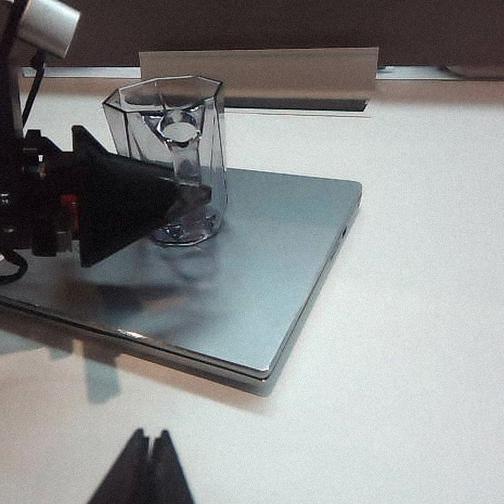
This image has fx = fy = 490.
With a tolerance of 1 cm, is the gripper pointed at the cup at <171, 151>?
no
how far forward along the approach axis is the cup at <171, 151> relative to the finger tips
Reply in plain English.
22.8 cm forward.
